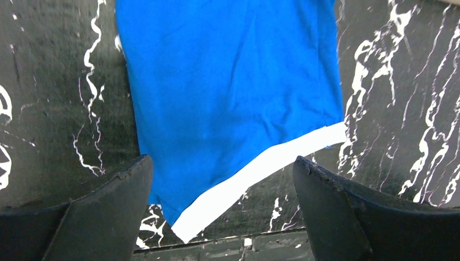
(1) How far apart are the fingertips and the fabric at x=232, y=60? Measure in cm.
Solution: 8.4
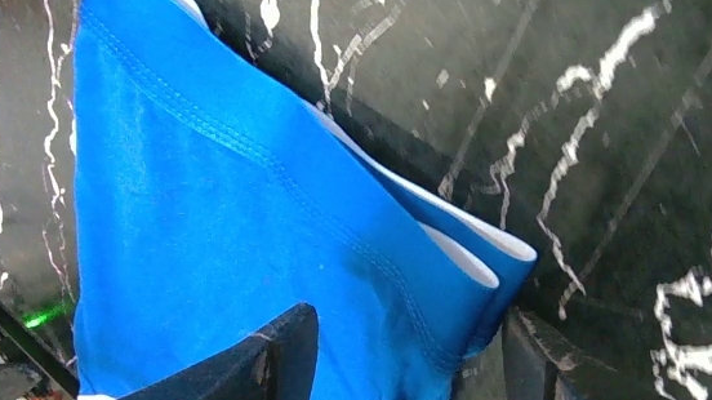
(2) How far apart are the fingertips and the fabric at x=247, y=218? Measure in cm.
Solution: 7.0
